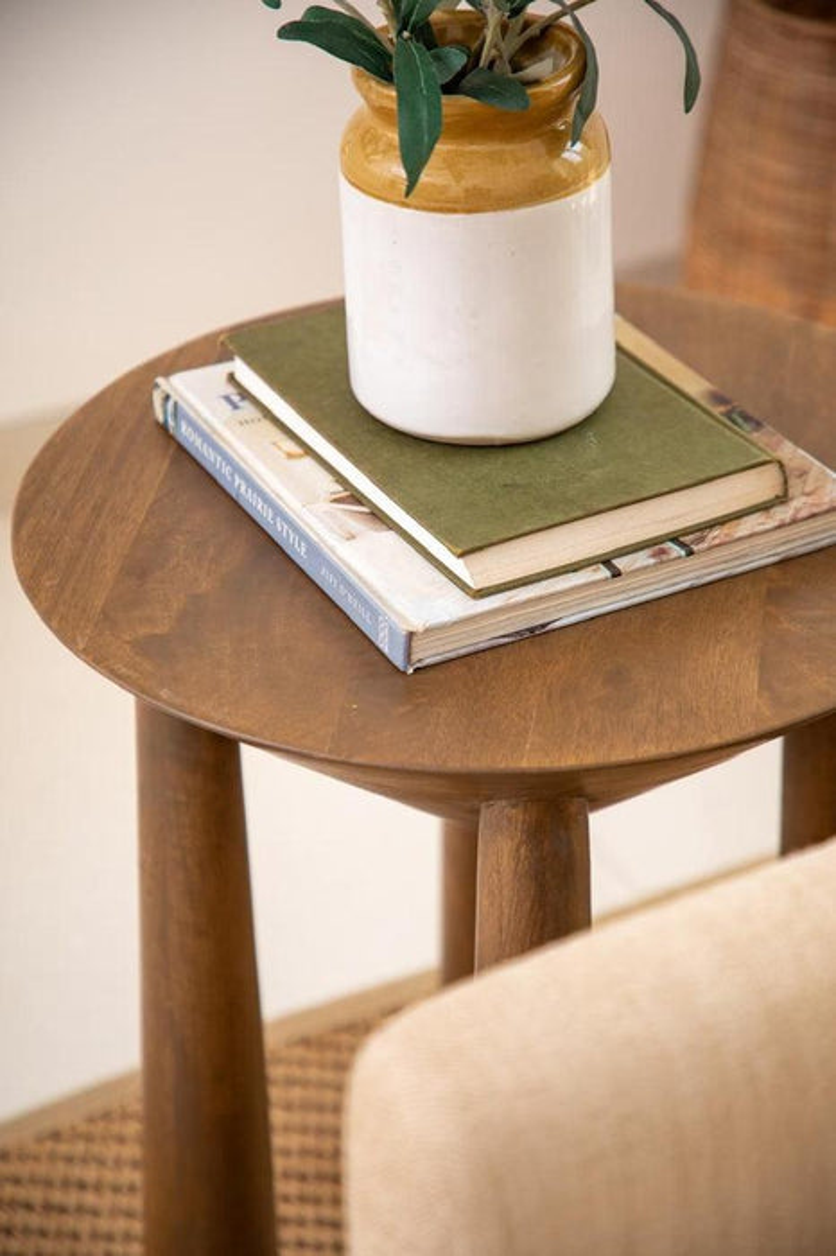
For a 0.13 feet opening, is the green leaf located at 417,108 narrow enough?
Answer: yes
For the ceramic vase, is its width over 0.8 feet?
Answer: no
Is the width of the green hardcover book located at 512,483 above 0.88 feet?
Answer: no
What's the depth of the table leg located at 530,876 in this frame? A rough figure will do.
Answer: 4 feet
